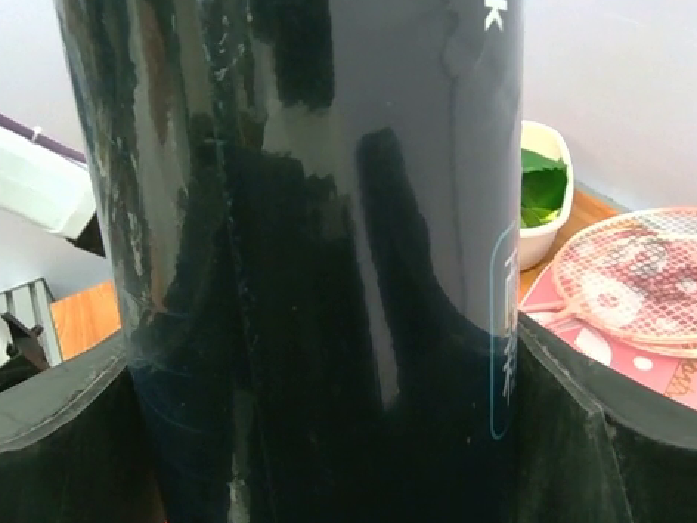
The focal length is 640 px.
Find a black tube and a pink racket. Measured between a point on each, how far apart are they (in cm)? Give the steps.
Black tube: pixel (294, 18), depth ≈ 6.7 cm
Pink racket: pixel (668, 274), depth ≈ 69.0 cm
Difference across the image ≈ 37.1 cm
Depth difference = 69.0 - 6.7 = 62.3 cm
Total distance = √(difference across the image² + depth difference²) = √(37.1² + 62.3²) = 72.5 cm
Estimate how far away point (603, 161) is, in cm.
87.7
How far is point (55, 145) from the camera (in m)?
0.48
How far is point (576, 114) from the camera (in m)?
0.89
